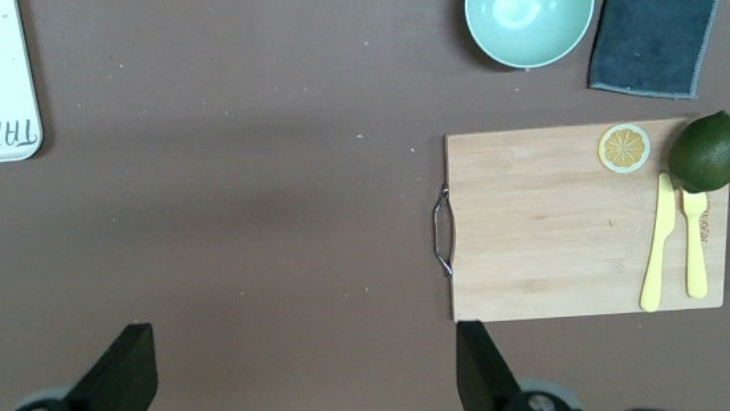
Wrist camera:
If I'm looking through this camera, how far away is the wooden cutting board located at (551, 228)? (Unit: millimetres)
Approximately 610 mm

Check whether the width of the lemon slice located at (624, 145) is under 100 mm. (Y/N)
Y

